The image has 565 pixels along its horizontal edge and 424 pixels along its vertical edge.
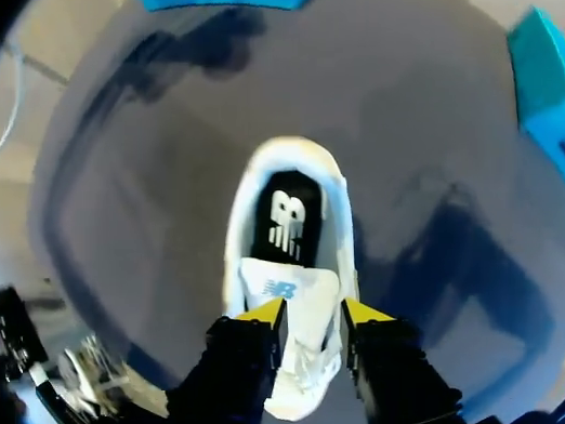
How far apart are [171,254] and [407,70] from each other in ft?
1.258

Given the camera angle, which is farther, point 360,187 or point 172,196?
point 172,196

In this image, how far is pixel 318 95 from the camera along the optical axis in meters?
0.239

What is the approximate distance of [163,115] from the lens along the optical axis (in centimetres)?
26.2

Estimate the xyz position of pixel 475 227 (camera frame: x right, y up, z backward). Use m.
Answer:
(0.242, -0.020, -0.212)

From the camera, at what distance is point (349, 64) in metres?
0.236

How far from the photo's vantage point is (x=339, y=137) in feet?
0.770

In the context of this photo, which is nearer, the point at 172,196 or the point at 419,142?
the point at 419,142

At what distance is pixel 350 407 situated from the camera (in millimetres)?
222

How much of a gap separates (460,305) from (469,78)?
33.9 cm

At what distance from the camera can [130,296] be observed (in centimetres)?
26.1

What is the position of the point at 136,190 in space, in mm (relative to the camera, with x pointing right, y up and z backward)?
(-199, 29, -263)

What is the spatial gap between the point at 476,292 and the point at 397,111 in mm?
262

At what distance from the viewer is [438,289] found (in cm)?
21.6

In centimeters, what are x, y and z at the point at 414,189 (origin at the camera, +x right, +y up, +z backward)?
(14.6, 2.6, -22.4)

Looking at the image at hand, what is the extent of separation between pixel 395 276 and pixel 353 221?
8.1cm

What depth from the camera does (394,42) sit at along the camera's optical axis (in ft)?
0.752

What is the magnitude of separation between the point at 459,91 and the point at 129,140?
0.481 meters

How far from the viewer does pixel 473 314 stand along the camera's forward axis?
20.6 centimetres

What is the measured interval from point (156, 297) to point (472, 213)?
0.425 metres

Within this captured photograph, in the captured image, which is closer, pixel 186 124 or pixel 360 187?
pixel 360 187
